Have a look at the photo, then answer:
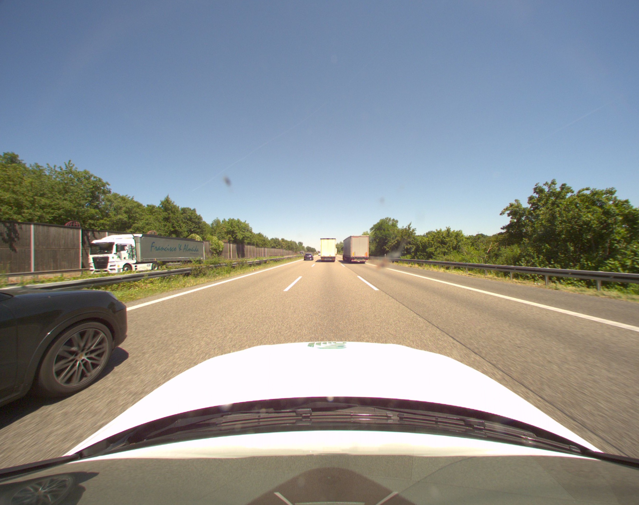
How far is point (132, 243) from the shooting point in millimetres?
24658

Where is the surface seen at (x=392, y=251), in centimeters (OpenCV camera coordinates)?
(1192, 10, 4164)

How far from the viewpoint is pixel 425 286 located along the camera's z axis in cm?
1044

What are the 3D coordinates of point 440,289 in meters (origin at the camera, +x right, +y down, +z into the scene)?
(4.60, 1.50, 9.45)

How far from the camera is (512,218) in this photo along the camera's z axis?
19.1 metres

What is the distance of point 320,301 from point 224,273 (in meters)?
11.2

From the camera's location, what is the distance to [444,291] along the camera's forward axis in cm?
894

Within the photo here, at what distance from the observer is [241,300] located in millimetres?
7784

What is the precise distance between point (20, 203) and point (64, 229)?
3.71 meters

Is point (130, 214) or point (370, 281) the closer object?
point (370, 281)

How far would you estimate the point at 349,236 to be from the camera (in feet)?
118

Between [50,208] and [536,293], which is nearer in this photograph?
[536,293]

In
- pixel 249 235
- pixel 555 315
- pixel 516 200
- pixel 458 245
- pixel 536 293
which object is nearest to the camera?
pixel 555 315

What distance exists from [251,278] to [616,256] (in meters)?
17.8

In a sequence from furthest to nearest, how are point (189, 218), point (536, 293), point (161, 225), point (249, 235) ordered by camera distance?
1. point (249, 235)
2. point (189, 218)
3. point (161, 225)
4. point (536, 293)

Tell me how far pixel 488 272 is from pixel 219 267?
65.0ft

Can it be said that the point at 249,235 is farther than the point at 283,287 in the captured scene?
Yes

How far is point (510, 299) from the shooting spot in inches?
288

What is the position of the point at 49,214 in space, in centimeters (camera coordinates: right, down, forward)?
(-3019, -392, 2626)

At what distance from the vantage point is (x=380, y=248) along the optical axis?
51.4 metres

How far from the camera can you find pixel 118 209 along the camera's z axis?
125 ft

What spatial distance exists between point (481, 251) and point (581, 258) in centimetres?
1276

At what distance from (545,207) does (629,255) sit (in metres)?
8.43
